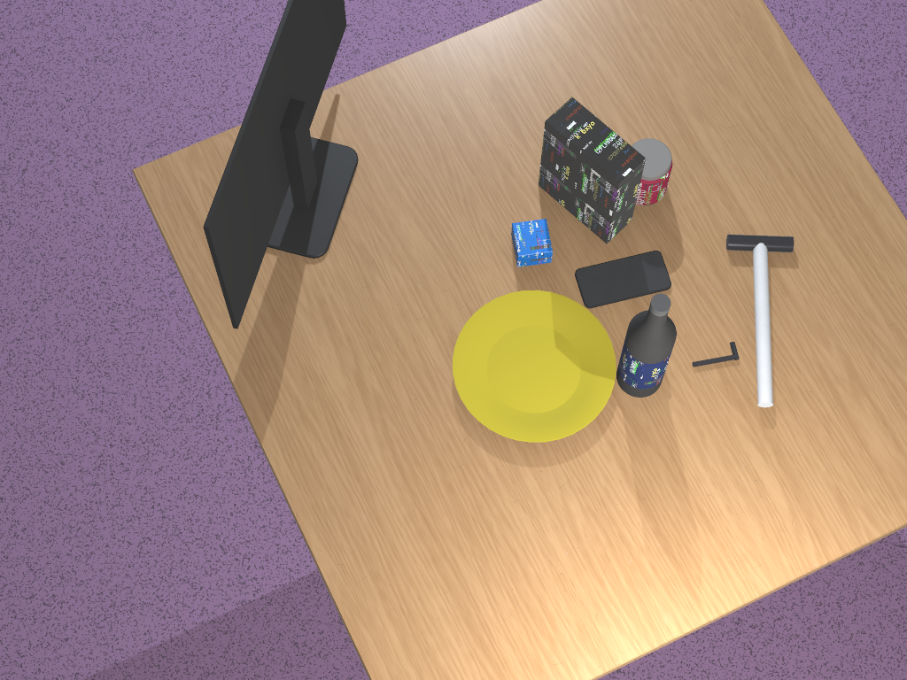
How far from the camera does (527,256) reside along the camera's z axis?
9.291ft

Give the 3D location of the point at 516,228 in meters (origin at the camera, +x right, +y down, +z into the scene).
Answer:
(0.106, -0.187, 2.845)

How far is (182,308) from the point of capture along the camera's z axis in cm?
363.7

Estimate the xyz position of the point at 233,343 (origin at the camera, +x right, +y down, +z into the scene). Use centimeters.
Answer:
(-36.5, 0.7, 281.1)

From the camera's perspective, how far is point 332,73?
12.665 feet

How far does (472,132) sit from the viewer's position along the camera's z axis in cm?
296.6

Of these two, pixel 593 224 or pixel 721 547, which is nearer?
pixel 721 547

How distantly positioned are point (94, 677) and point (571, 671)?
115.9cm

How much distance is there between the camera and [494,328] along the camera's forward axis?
2814 mm

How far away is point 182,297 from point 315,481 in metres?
1.044

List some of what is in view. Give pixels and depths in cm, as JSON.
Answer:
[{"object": "box", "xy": [590, 170], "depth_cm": 272.5}, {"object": "jar", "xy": [654, 170], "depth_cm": 282.2}]

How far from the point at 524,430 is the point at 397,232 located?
0.421 m

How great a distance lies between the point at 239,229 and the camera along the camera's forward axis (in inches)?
101.20

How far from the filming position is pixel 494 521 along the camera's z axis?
2.697 m

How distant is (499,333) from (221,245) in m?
0.543

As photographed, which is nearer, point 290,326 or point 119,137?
point 290,326

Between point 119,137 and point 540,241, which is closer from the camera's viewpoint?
point 540,241

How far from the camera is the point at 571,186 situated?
9.264ft
